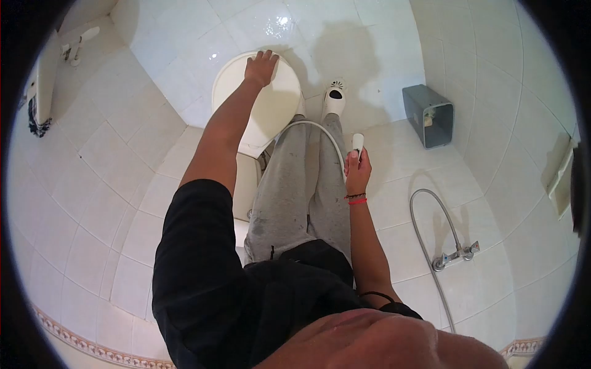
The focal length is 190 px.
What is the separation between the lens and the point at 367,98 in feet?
3.38

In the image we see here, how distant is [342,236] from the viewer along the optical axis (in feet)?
1.92

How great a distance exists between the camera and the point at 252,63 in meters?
0.49

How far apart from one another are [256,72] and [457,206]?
976mm

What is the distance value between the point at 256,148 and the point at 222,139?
582 millimetres

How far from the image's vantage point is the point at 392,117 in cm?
106.5

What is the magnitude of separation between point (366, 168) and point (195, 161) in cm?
41.0

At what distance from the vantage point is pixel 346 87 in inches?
39.15

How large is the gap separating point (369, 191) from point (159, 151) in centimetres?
121.7

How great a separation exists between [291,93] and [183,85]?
894 millimetres

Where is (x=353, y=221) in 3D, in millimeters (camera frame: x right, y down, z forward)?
(153, 90, 495)

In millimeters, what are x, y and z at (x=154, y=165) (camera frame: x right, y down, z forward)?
(-816, -132, 855)

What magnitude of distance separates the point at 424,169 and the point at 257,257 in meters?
0.94

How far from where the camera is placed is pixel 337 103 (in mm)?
1025

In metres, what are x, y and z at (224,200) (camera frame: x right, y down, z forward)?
(-0.104, 0.018, 0.259)

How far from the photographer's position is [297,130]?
95.0 centimetres

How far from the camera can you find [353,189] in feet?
1.61

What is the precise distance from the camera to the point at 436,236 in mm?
632
